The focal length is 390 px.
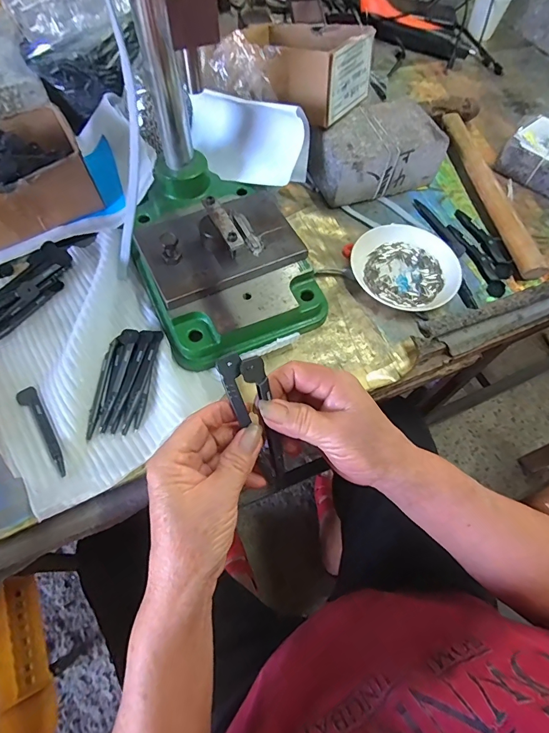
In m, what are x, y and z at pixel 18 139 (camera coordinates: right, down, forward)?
(-0.285, -0.252, 0.432)

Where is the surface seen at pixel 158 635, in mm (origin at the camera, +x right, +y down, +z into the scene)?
(-64, 147, 213)

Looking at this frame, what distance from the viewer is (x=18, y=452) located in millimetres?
329

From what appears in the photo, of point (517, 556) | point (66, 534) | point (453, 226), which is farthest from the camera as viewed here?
point (453, 226)

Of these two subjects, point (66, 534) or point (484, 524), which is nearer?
point (484, 524)

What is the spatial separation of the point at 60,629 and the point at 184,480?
0.719 m

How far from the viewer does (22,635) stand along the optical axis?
43.7 cm

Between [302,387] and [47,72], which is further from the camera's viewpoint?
[47,72]

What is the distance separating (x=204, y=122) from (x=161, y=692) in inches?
20.92

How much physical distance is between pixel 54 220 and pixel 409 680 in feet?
1.695

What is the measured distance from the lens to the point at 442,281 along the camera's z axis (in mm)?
434

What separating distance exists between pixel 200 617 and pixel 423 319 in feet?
1.105

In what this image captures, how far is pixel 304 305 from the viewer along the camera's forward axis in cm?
38.7

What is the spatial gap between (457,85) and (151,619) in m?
0.808

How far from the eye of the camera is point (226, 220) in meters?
0.366

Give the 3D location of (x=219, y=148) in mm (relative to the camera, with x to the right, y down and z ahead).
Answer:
(-67, -264, 472)

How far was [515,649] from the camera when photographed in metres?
0.231

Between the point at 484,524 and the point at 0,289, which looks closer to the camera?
the point at 484,524

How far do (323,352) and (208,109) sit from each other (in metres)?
0.321

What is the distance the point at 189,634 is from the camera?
8.67 inches

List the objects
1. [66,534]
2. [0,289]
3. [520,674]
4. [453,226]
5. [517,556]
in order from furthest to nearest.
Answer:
[453,226] > [0,289] > [66,534] > [517,556] > [520,674]

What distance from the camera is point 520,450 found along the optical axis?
890mm

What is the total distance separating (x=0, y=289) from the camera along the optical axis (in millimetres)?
408
